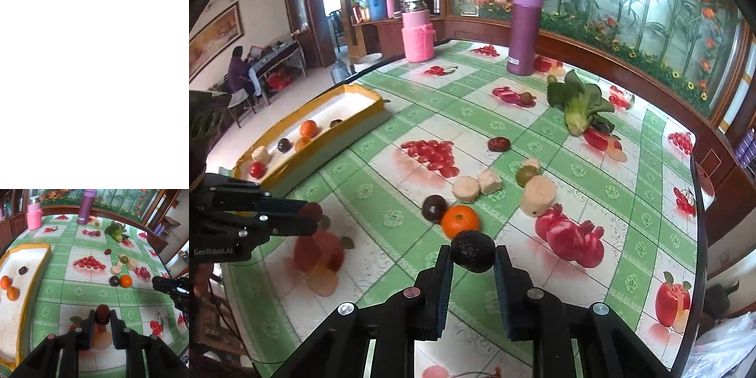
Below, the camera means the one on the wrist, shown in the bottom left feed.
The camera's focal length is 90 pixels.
> the camera and pixel x=150, y=271 less than 180 mm apart?
A. No
B. Yes
A. No
> Distance from pixel x=138, y=269 to pixel x=140, y=264?
A. 18 mm
B. 4 mm
C. 39 mm
D. 8 mm
C. 39 mm
> Estimate depth: pixel x=160, y=228.
A. 265 mm
B. 939 mm
C. 499 mm
B. 939 mm
> depth from camera for pixel x=138, y=269
A. 303 mm
B. 161 mm
A. 303 mm
> Figure out the depth difference between pixel x=140, y=264 and the closer pixel x=42, y=300
A. 16 mm
B. 35 mm
C. 158 mm
D. 74 mm
C. 158 mm
> how far is pixel x=166, y=243 from pixel x=160, y=228 in real life
A. 680 mm
B. 336 mm
C. 1378 mm
B. 336 mm
